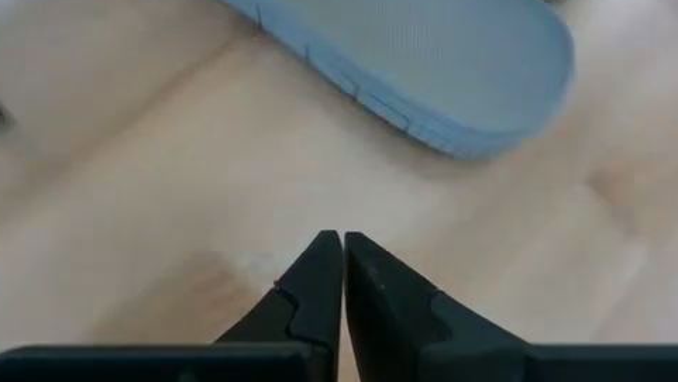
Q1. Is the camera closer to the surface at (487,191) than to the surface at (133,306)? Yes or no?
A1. No.

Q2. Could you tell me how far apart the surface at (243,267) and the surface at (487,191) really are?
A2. 111 mm.

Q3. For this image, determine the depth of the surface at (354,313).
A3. 88 mm.

